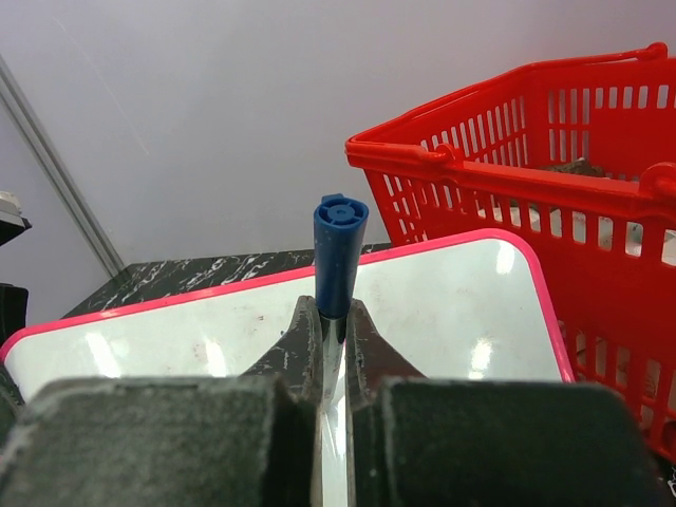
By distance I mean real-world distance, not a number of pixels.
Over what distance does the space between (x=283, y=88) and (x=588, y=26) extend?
40.9 cm

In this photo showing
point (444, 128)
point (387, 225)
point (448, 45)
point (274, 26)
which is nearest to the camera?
point (387, 225)

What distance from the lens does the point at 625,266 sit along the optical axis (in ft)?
0.79

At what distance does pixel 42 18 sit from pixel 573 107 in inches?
32.45

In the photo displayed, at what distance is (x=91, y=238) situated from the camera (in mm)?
895

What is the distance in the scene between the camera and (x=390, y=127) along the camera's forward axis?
43.8cm

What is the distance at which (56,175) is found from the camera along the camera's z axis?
82.8 cm

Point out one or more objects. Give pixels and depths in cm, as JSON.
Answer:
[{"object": "marker", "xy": [340, 248], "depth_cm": 9.9}]

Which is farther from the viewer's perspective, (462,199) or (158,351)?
(462,199)

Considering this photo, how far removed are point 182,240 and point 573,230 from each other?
774 mm

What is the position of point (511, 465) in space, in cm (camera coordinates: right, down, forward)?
(1.2, 1.5, 3.0)

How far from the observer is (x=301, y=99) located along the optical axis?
0.63 m

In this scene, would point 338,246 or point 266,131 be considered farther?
point 266,131

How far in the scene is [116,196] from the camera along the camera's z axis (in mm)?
849

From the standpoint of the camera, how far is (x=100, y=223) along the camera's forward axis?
35.62 inches

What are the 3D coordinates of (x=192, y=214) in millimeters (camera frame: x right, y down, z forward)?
(-297, -86, 820)

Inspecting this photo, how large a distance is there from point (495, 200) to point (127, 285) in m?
0.78

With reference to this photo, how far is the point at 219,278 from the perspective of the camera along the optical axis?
30.40 inches
